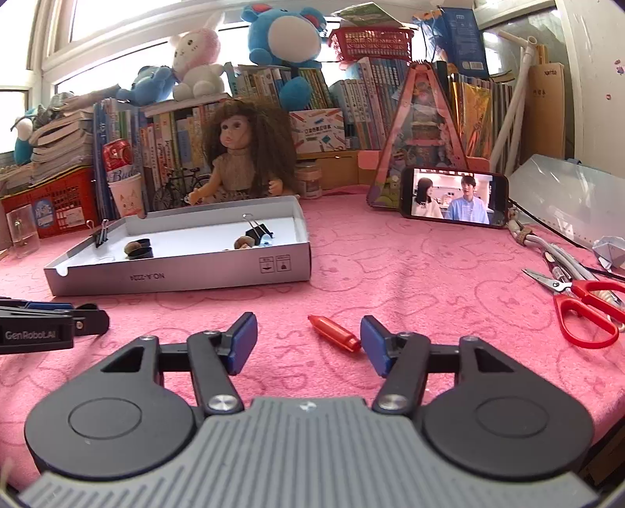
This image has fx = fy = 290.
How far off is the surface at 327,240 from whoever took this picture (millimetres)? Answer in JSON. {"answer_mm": 359}
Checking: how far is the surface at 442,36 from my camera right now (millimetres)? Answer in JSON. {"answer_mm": 555}
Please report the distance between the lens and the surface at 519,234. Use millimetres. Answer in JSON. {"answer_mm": 305}
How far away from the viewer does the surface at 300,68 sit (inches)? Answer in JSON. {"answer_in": 24}
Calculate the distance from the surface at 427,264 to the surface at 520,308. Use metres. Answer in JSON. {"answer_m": 0.11}
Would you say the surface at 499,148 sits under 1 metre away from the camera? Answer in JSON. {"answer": true}
